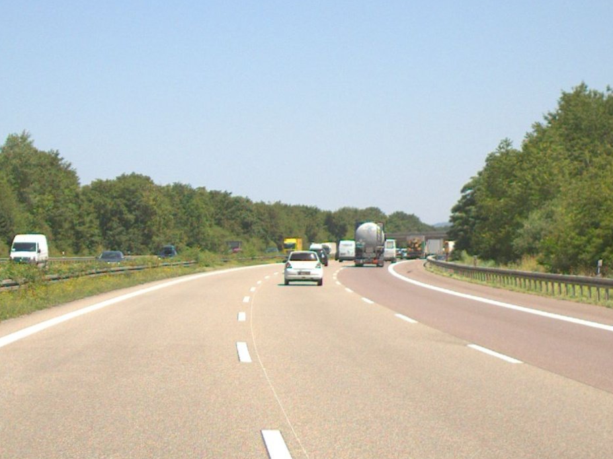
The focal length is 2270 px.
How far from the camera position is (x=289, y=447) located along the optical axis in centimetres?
1770

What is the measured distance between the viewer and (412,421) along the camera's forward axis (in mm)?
20599

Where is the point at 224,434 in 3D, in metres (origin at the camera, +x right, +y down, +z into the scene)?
(-0.68, 1.70, 18.84)

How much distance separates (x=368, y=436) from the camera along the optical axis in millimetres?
19100

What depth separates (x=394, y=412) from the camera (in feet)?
71.0

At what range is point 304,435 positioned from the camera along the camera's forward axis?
19.1 meters

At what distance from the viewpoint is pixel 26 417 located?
67.9ft

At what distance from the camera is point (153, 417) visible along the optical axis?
68.0 feet

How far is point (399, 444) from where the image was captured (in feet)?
59.8

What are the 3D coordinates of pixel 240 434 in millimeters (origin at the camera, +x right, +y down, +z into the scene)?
(-552, 1710, 18905)

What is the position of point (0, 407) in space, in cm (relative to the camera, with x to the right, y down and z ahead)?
(-294, 171, 2171)

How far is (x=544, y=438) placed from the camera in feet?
62.2
